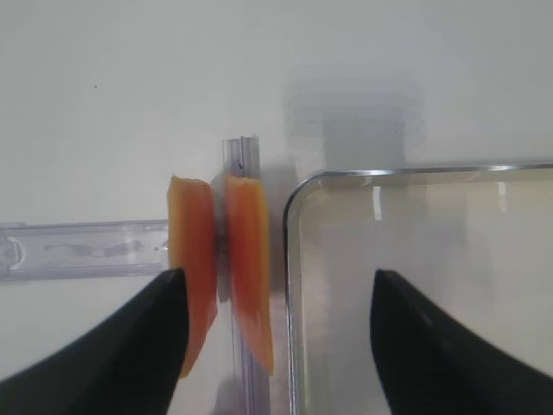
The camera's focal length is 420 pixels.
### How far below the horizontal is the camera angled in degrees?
Approximately 85°

